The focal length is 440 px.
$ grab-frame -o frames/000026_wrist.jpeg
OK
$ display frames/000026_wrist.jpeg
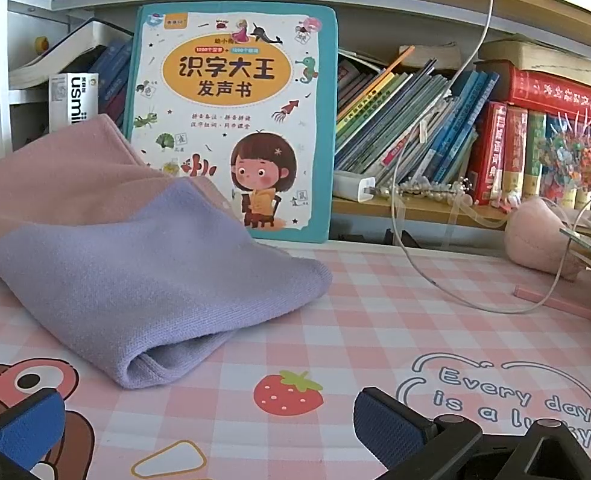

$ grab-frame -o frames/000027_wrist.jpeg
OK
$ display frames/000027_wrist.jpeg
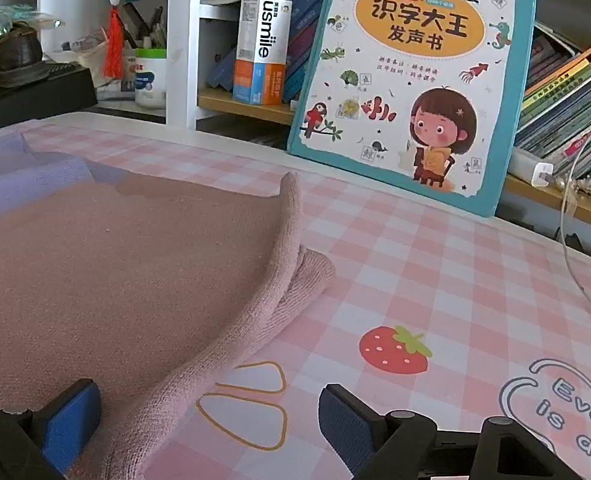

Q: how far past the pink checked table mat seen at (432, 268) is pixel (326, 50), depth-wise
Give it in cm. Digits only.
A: 18.0
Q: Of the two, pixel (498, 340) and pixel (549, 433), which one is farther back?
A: pixel (498, 340)
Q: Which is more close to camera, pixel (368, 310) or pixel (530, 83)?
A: pixel (368, 310)
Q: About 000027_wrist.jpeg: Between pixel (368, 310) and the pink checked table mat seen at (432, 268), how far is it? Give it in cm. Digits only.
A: 8.5
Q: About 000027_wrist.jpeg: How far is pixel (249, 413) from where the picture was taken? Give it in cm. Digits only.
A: 17.4
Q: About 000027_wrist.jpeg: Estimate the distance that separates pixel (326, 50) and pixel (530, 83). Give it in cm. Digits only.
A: 24.8
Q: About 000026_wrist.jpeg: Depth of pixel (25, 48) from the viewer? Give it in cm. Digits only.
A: 53.7
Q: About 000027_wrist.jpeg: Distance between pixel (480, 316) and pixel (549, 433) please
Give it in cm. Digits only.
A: 9.7
